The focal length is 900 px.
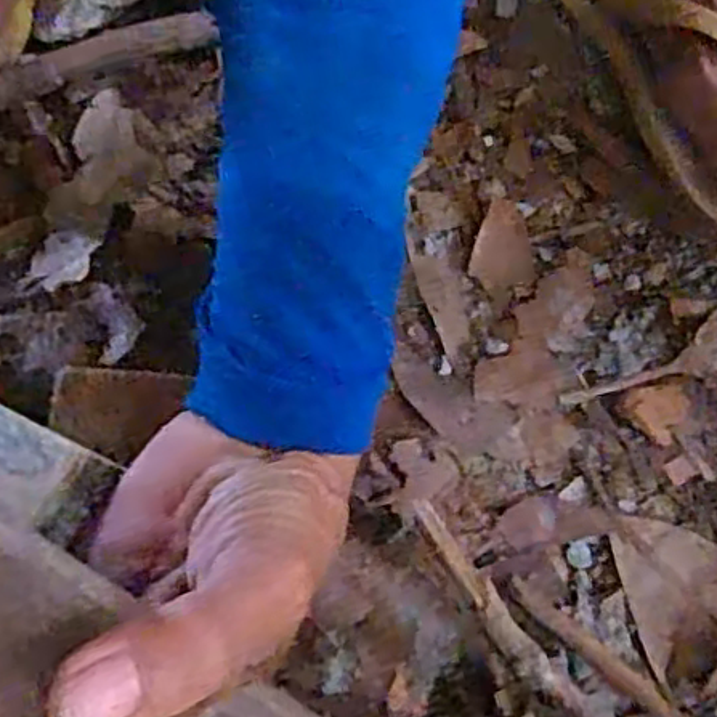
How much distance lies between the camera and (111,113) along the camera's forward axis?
17.40 inches

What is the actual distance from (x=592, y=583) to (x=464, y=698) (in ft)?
0.208

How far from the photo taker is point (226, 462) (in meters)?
0.297

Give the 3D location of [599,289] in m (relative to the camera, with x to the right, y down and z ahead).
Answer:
(0.113, -0.032, 0.402)

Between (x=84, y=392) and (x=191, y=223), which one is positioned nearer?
(x=84, y=392)

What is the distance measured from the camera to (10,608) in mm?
249

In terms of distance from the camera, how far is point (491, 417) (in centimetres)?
37.8

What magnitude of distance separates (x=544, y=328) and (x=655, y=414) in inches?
2.45

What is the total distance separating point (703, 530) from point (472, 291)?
0.144m

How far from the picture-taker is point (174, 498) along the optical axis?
0.303m

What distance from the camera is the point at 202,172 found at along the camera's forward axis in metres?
0.442

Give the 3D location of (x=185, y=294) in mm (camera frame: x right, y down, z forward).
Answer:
(-70, -30, 406)

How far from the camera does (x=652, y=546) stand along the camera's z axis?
0.351 m

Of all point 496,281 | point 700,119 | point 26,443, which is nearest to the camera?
point 26,443

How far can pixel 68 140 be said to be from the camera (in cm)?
43.6

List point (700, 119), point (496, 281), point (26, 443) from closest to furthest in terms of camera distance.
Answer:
point (26, 443) → point (700, 119) → point (496, 281)

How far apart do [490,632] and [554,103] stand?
0.868 ft

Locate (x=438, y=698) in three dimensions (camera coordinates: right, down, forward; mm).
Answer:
(33, 122, 344)

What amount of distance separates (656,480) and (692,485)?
1.5 centimetres

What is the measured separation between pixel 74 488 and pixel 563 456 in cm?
18.2

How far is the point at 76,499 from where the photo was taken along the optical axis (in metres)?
0.321

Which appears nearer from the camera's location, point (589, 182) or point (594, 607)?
point (594, 607)

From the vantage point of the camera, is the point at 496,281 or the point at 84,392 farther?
the point at 496,281
